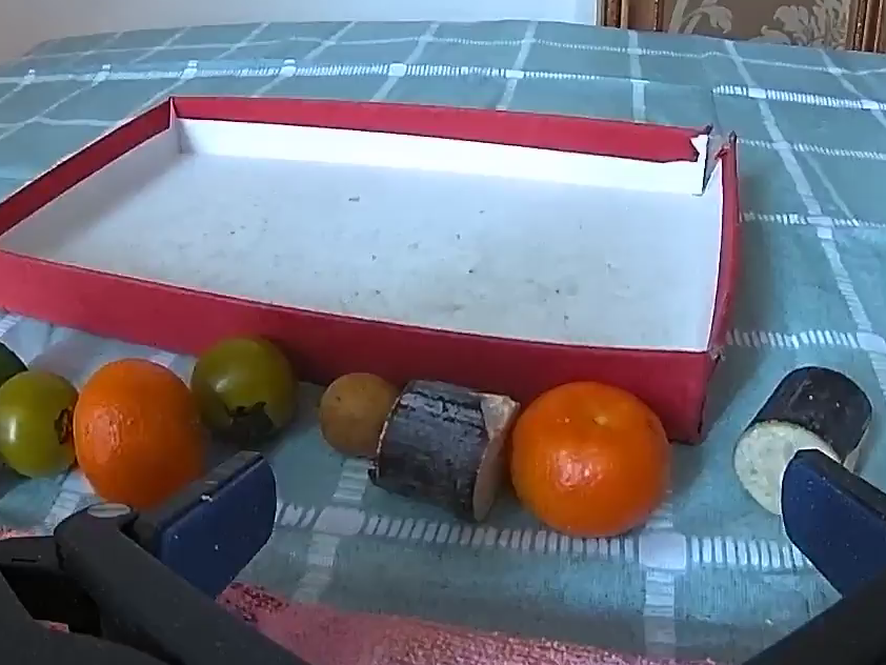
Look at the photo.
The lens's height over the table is 6.8 in.
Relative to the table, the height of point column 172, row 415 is 1.3 in.
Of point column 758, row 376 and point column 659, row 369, point column 758, row 376 is lower.
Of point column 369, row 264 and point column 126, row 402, point column 369, row 264 is lower.
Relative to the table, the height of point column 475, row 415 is 1.3 in.
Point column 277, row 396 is 0.7 in above the table.
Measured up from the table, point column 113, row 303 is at 0.9 in.
